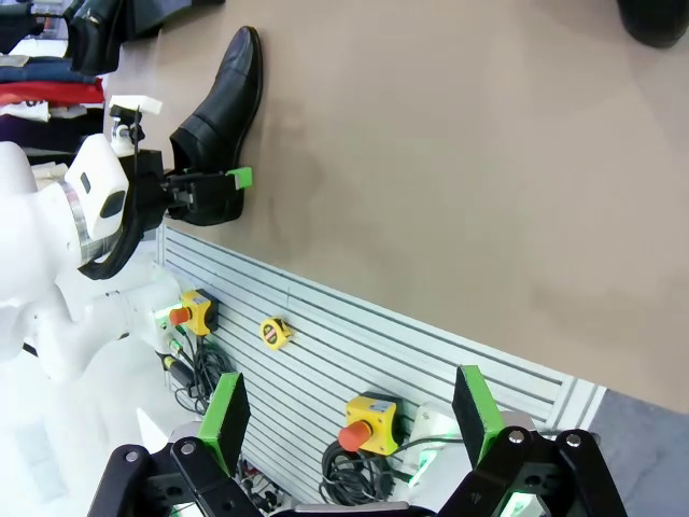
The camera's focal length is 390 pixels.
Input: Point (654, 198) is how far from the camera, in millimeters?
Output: 235 millimeters
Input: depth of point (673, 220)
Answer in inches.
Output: 8.9 inches
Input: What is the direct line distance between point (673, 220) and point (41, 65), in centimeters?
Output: 201.0 centimeters
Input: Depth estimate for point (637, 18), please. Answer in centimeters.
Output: 19.9 centimeters
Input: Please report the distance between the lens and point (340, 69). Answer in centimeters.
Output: 39.3 centimeters
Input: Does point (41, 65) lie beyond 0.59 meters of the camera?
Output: yes
